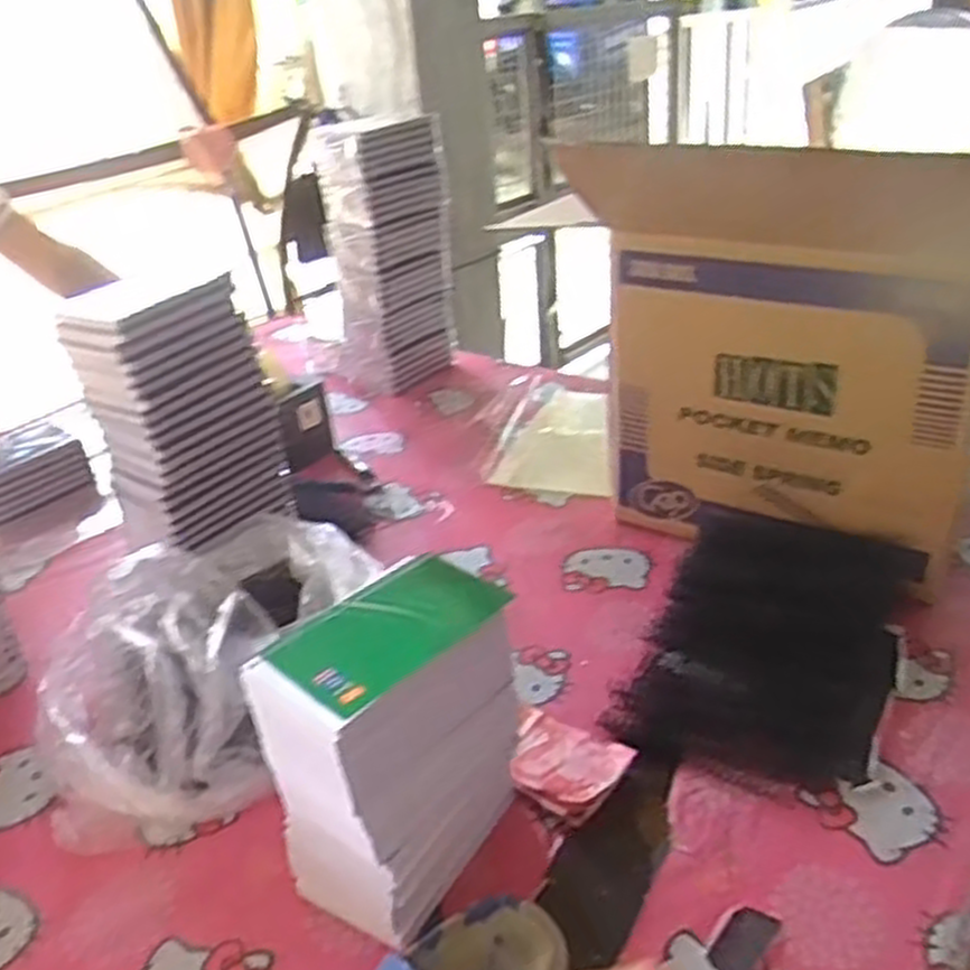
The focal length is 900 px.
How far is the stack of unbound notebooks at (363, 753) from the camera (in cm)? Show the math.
Edges: (398, 564), (398, 949)
Real size ≈ 23.5 cm
Size in the image = 949 − 564 = 385 px
Depth = focal length × real size ÷ size in the image = 900 × 23.5 ÷ 385 = 54.9 cm
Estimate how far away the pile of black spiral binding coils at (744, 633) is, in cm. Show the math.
Edges: (795, 522), (729, 767)
Real size ≈ 19.7 cm
Size in the image = √((795 − 729)² + (767 − 522)²) = 254 px
Depth = focal length × real size ÷ size in the image = 900 × 19.7 ÷ 254 = 69.8 cm
